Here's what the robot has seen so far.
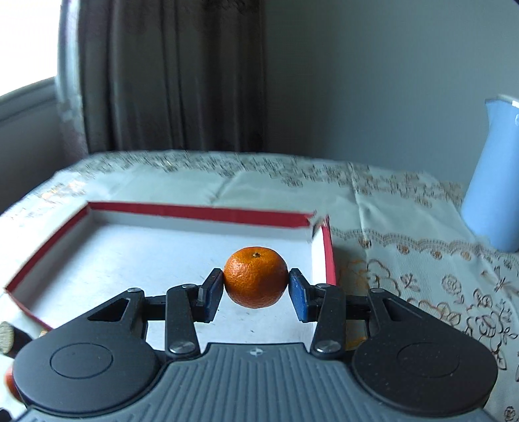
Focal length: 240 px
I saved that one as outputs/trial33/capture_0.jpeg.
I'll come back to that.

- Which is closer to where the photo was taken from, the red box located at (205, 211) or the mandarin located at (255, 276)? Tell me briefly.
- the mandarin
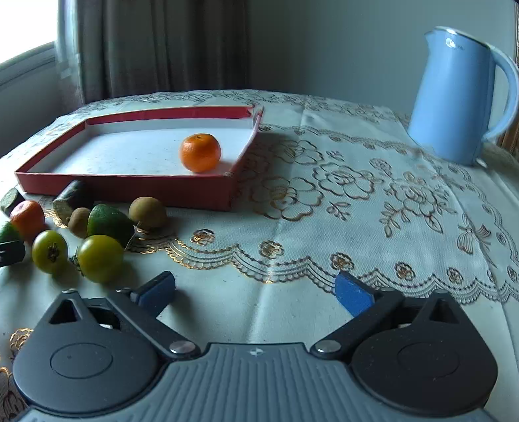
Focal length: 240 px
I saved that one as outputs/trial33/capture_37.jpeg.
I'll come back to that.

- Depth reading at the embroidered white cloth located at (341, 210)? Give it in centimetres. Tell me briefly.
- Maybe 21.3 centimetres.
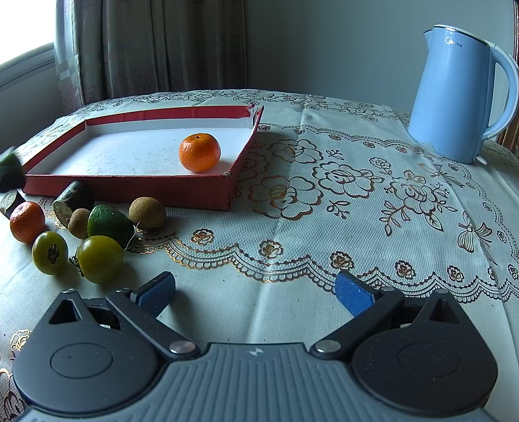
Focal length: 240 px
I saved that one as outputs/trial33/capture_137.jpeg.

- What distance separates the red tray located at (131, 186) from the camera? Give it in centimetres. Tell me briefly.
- Depth: 19.3 centimetres.
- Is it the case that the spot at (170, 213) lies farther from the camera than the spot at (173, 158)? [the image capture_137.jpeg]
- No
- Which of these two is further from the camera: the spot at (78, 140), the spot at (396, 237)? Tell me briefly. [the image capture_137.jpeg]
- The spot at (78, 140), it's more distant.
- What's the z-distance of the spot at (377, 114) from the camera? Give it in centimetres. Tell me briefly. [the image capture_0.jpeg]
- 85.6 centimetres.
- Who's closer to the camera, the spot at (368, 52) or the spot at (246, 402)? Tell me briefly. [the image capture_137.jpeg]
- The nearer one is the spot at (246, 402).
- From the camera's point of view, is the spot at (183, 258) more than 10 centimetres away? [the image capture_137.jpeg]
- Yes
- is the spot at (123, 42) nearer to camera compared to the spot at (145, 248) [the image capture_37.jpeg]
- No
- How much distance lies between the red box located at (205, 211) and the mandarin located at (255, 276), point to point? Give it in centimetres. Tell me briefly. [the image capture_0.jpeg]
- My estimate is 17.3 centimetres.
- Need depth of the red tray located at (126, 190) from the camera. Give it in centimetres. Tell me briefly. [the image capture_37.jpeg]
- Close to 19.7 centimetres.
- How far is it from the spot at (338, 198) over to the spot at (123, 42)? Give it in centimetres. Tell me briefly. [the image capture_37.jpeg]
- approx 87.0 centimetres
